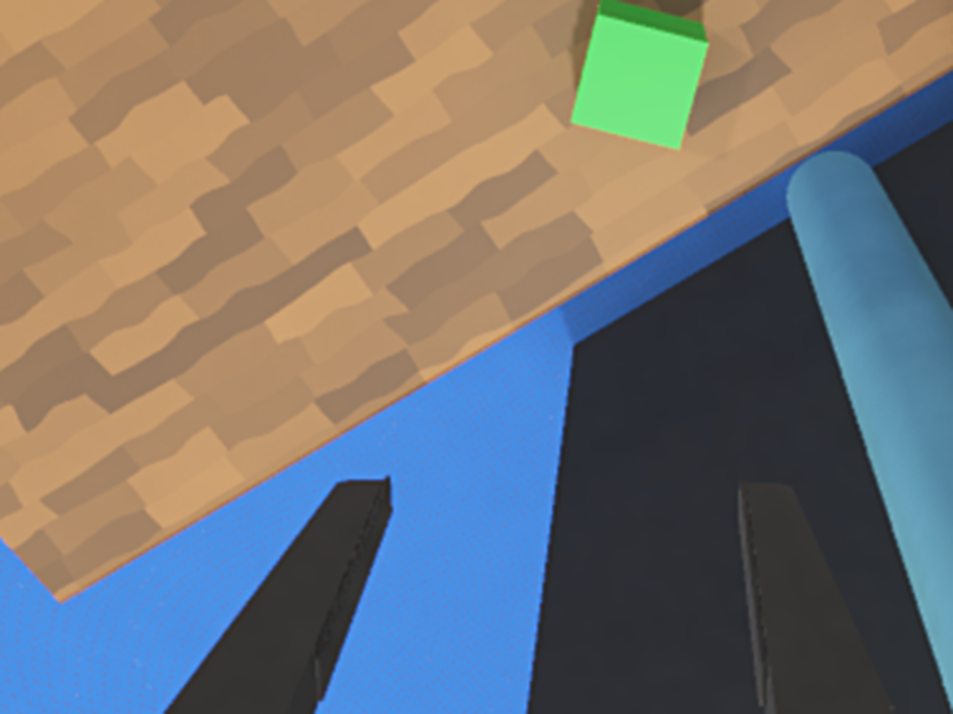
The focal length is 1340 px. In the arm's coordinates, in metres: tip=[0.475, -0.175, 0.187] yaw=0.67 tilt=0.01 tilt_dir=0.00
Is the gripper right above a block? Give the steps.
Block: pixel (641, 74)
Where the gripper would land: (615, 54)
Error right in the picture ≈ 0.008 m
Error up in the picture ≈ -0.006 m
Picture right, in the arm's axes = (cos(yaw), sin(yaw)) = (cos(0.67), sin(0.67)) = (0.784, 0.621)
Picture up, in the arm's axes = (-sin(yaw), cos(yaw)) = (-0.621, 0.784)
Move = error right × picture right + error up × picture up = 0.008 × (0.784, 0.621) + (-0.006) × (-0.621, 0.784) = (0.010, 0.000) m
New position = tip + move = (0.475, -0.175) + (0.010, 0.000) = (0.485, -0.175) m
Distance to move = √(0.010² + 0.000²) = 0.010 m
Lined up (within 0.02 m)? 0.010 < 0.02, so yes
